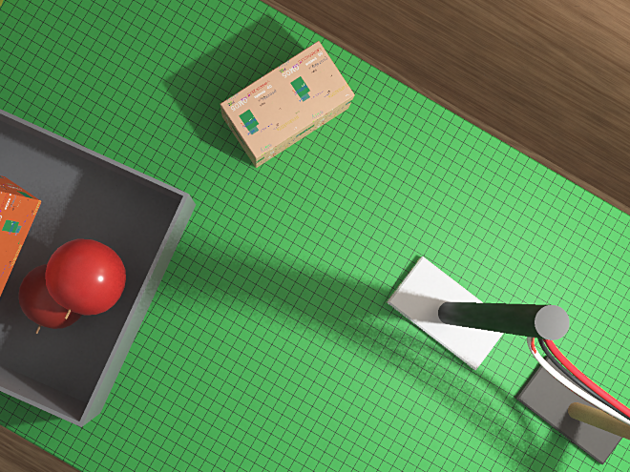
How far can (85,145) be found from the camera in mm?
1116

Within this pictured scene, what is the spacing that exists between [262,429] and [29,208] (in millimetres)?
361

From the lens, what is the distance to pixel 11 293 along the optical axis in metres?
1.098

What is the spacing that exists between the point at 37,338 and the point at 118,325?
9.2 centimetres

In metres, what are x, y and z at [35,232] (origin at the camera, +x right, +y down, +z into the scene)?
(-0.318, -0.004, 1.104)

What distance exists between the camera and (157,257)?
0.994 metres

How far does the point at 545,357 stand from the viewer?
112.6 centimetres

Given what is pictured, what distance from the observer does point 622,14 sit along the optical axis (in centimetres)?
118.0

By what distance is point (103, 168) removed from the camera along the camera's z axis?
111.3 cm

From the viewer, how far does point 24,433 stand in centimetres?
109.2

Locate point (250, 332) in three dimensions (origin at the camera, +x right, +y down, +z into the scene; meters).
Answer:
(-0.074, 0.110, 1.114)

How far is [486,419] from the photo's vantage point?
3.691 ft

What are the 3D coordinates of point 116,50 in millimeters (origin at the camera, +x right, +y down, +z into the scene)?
(-229, -215, 1125)

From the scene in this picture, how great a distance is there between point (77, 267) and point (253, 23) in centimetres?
36.5

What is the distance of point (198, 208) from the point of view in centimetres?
111.9
